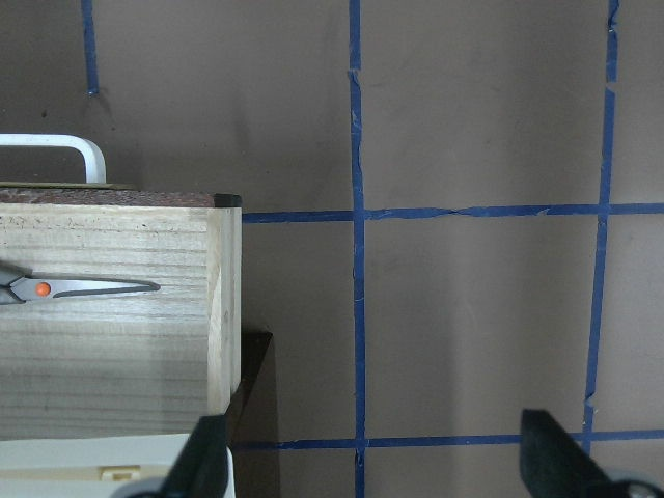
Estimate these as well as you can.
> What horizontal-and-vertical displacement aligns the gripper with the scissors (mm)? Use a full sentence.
Relative to where the gripper currently aims, the scissors lie 241 mm left and 9 mm up.
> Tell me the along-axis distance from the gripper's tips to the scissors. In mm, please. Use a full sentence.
The approach-axis offset between the TCP and the scissors is 190 mm.
